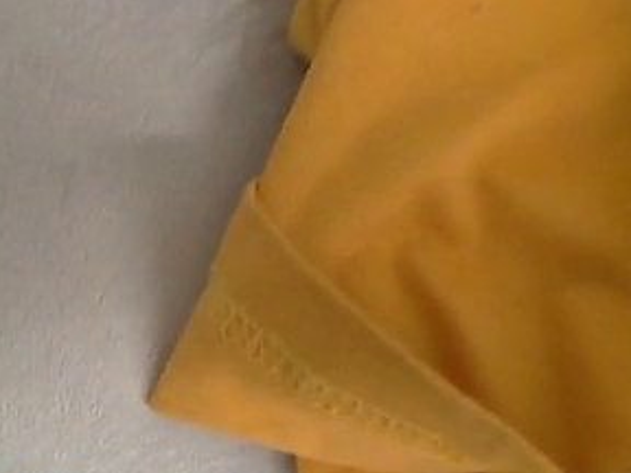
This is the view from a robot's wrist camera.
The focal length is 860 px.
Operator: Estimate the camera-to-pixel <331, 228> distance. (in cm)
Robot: 15.5 cm
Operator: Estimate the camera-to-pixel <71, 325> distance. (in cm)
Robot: 15.0 cm
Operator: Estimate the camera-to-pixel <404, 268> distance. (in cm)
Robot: 16.5 cm
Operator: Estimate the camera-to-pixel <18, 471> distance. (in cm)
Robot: 14.7 cm
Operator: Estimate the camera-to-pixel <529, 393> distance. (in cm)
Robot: 16.5 cm
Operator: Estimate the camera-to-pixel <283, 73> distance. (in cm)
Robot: 16.9 cm
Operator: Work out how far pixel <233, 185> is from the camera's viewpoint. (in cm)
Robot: 16.4 cm
